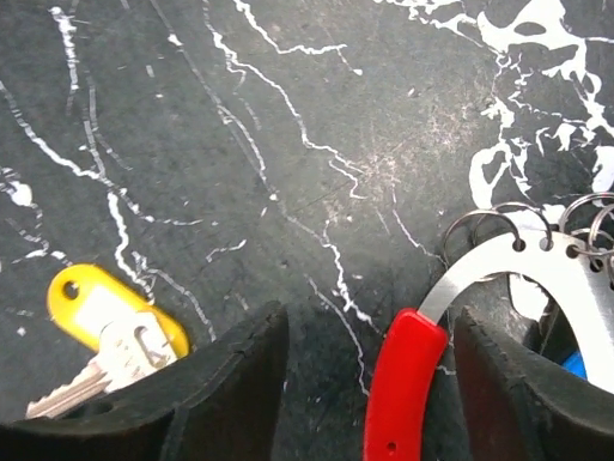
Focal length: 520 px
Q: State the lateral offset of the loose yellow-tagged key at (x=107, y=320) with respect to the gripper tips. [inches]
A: 3.2 inches to the left
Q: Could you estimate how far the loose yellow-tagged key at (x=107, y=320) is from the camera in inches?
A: about 6.2 inches
